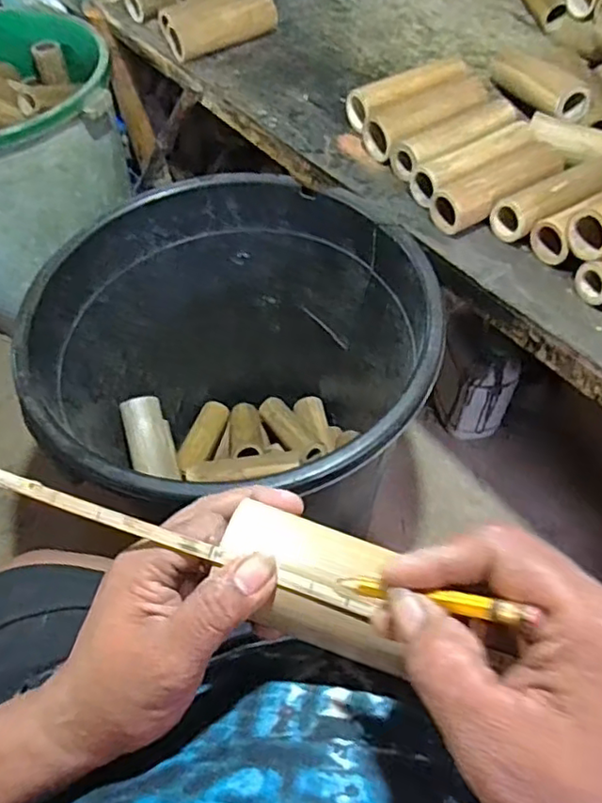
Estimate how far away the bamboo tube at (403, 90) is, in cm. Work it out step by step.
Edges: (347, 120), (459, 58)
Actual size ~ 18.4 cm
Size in pixels = sqrt((459 - 347)**2 + (120 - 58)**2) = 128 px
Focal length ~ 610 px
Distance = focal length * actual size / size in pixels = 610 * 18.4 / 128 = 87.7 cm
